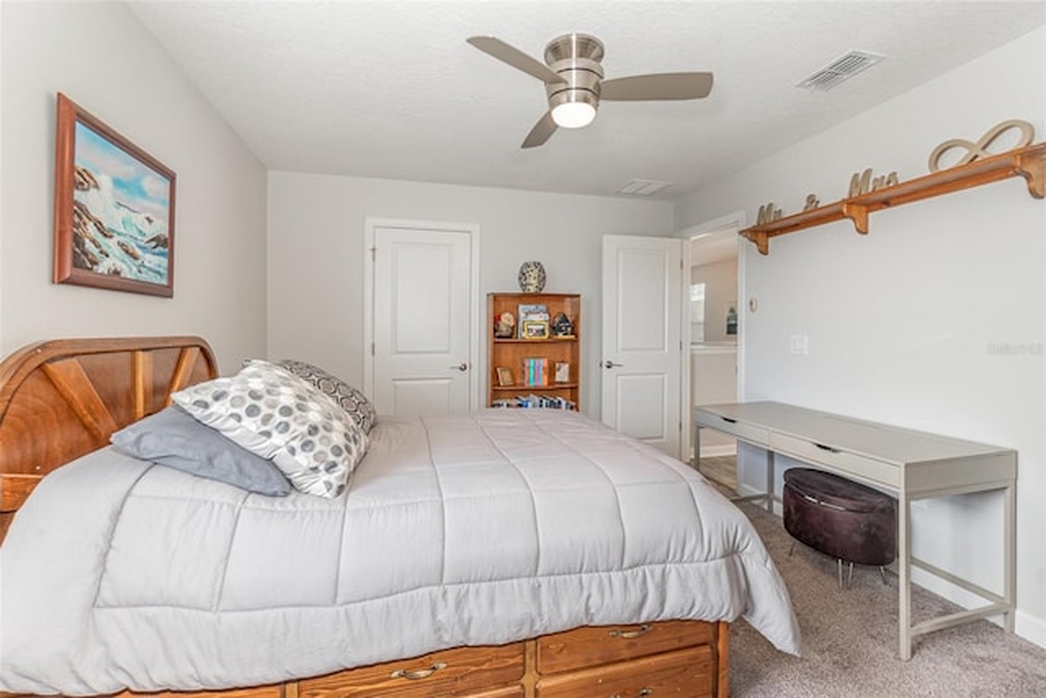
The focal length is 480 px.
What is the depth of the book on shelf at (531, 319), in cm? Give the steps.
Edge pixels: (533, 303), (533, 339)
Actual size ≈ 31.0 cm
Size in pixels = 339 − 303 = 36 px
Distance = focal length × actual size / size in pixels = 480 × 31.0 / 36 = 413.3 cm
